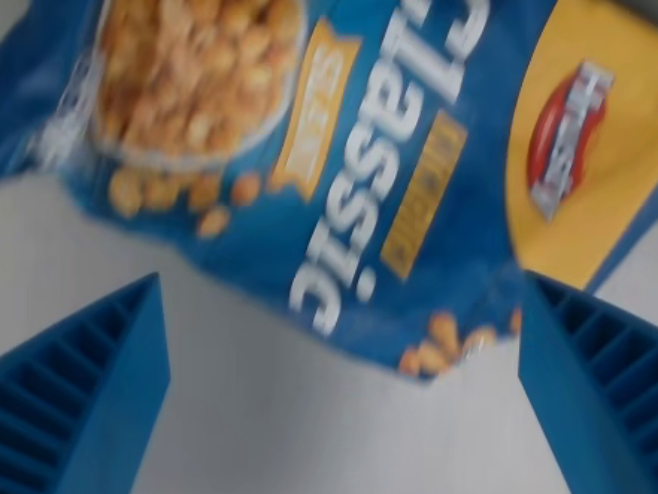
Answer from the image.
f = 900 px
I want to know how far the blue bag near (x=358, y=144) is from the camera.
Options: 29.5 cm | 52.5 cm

29.5 cm

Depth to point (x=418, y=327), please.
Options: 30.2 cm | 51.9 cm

30.2 cm

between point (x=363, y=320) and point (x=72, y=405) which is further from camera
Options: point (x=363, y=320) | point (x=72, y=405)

point (x=363, y=320)

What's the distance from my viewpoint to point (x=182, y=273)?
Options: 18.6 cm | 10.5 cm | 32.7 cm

32.7 cm

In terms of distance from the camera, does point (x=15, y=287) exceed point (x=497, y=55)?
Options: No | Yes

Yes

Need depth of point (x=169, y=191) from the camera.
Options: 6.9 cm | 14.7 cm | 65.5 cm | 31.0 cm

31.0 cm

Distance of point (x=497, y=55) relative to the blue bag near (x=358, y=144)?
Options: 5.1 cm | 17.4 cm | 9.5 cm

5.1 cm

